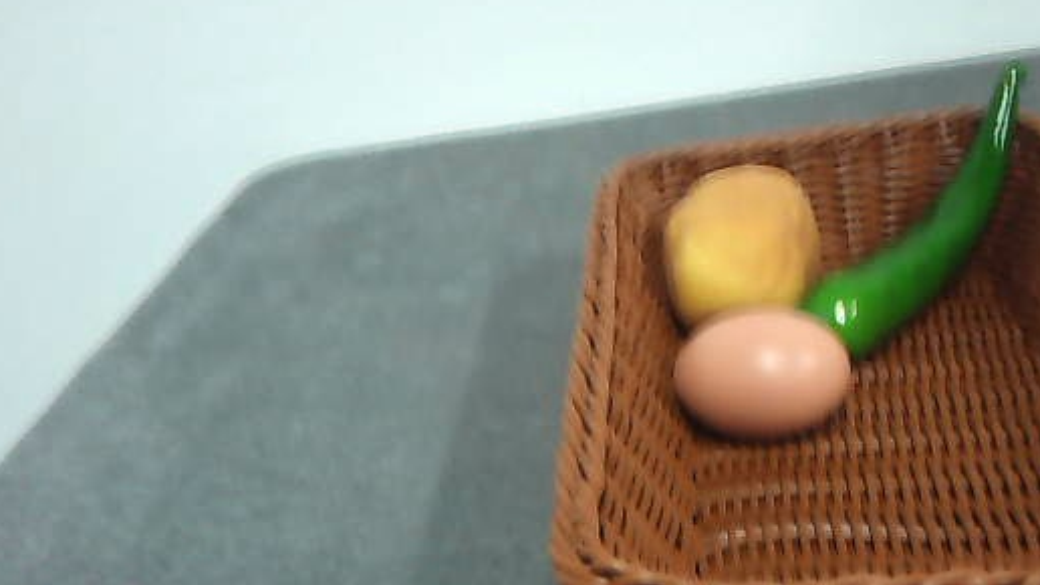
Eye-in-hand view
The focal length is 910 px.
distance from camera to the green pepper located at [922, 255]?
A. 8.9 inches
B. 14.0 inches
B
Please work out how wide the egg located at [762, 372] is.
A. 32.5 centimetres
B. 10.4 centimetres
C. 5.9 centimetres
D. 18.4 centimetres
C
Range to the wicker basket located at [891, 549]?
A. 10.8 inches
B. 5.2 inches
A
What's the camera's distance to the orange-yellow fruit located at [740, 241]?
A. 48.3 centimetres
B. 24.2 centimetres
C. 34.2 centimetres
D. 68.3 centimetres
C
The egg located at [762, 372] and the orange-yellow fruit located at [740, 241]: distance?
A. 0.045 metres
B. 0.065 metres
B
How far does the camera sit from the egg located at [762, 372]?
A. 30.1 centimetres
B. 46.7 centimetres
A
